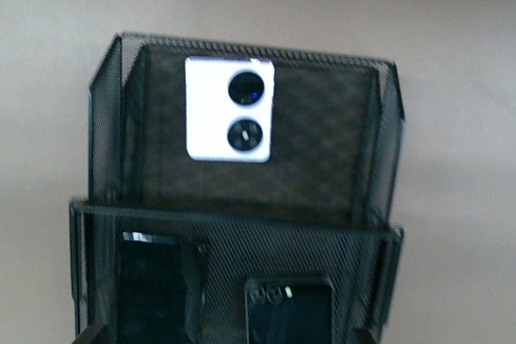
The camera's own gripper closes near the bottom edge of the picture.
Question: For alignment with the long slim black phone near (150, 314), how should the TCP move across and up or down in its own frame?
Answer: left 103 millimetres / down 104 millimetres

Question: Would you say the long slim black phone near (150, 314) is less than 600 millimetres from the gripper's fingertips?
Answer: yes

